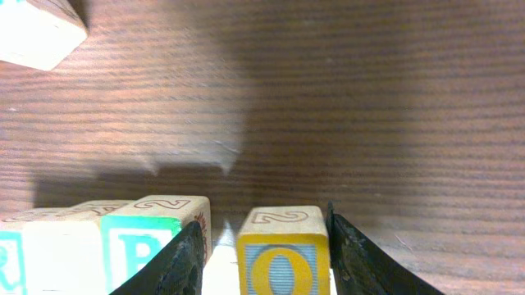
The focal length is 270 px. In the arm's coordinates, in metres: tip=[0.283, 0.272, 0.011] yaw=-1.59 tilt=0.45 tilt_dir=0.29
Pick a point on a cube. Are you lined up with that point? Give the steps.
Cube: at (62, 238)
Spot straight below the gripper: (259, 243)
Gap right in the image ≈ -0.068 m
Gap up in the image ≈ 0.001 m
Image right, in the arm's axes = (cos(yaw), sin(yaw)) = (cos(-1.59), sin(-1.59)) = (-0.019, -1.000)
Image up, in the arm's axes = (-sin(yaw), cos(yaw)) = (1.000, -0.019)
Move = gap right × image right + gap up × image up = -0.068 × (-0.019, -1.000) + 0.001 × (1.000, -0.019) = (0.002, 0.068) m
Goal = tip + move = (0.283, 0.272) + (0.002, 0.068) = (0.285, 0.340) m
Distance to move = √(0.002² + 0.068²) = 0.068 m
Lined up (within 0.02 m)? 0.068 ≥ 0.02, so no
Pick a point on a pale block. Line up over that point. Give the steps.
Pale block: at (43, 28)
Spot straight below the gripper: (259, 243)
Gap right in the image ≈ -0.087 m
Gap up in the image ≈ 0.080 m
Image right, in the arm's axes = (cos(yaw), sin(yaw)) = (cos(-1.59), sin(-1.59)) = (-0.019, -1.000)
Image up, in the arm's axes = (-sin(yaw), cos(yaw)) = (1.000, -0.019)
Move = gap right × image right + gap up × image up = -0.087 × (-0.019, -1.000) + 0.080 × (1.000, -0.019) = (0.082, 0.085) m
Goal = tip + move = (0.283, 0.272) + (0.082, 0.085) = (0.365, 0.357) m
Distance to move = √(0.082² + 0.085²) = 0.118 m
Lined up before the move (within 0.02 m)? 0.118 ≥ 0.02, so no
